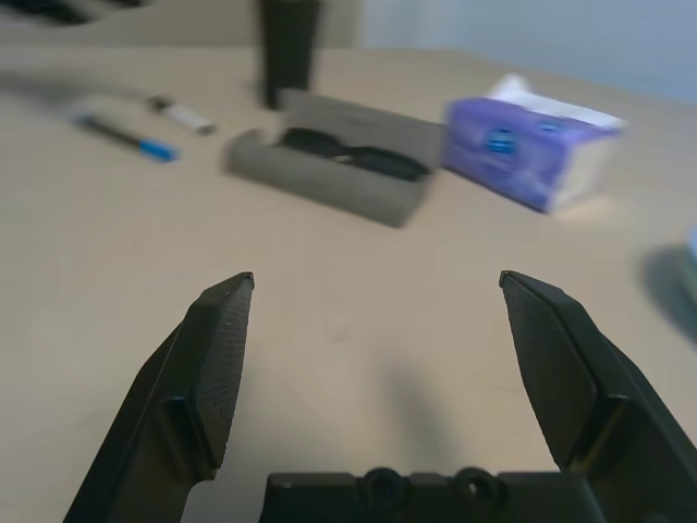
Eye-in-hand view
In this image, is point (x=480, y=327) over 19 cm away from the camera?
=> Yep.
